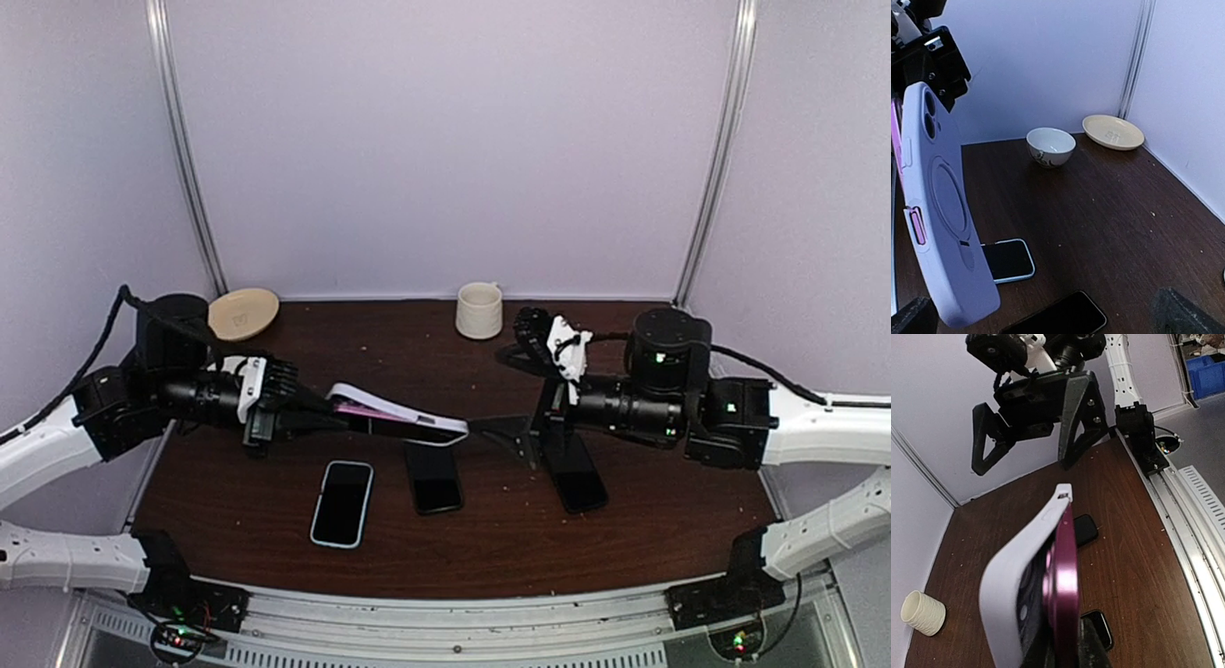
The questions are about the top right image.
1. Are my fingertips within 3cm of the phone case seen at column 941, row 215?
No.
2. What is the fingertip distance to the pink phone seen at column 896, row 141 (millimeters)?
116mm.
